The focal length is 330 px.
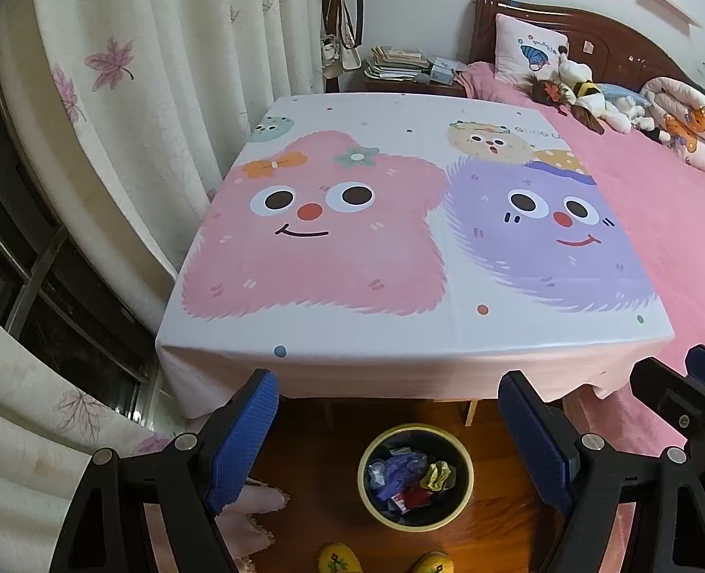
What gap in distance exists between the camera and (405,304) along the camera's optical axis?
359 millimetres

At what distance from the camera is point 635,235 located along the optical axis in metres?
0.597

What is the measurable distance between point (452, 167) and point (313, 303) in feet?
1.111

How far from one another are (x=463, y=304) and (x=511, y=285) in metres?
0.071

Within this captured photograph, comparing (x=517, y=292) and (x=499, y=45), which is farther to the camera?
(x=499, y=45)

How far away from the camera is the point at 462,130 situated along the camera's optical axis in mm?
599

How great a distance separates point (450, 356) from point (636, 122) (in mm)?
1764

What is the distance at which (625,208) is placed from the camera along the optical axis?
2.170 ft

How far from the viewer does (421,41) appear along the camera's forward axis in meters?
1.369

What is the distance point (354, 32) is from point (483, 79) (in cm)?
63.8

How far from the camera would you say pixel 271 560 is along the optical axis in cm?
63.6

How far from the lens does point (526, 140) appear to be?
1.933 feet

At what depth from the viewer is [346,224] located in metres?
0.434

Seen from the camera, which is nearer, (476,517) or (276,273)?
(276,273)

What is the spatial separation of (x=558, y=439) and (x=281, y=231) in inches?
16.05

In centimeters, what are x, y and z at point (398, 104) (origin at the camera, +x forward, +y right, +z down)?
(67.6, 9.8, -42.3)

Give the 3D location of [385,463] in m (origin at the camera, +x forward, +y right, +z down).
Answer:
(0.688, 0.070, 0.414)

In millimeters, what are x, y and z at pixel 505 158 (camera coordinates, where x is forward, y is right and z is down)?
(535, 282, -243)

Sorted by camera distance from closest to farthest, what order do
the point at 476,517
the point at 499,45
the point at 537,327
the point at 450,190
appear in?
the point at 537,327, the point at 450,190, the point at 476,517, the point at 499,45

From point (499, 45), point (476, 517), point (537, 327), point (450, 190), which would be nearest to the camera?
point (537, 327)

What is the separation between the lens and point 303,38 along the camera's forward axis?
0.825 metres

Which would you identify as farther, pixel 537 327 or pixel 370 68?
pixel 370 68

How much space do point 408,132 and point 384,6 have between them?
1279 millimetres
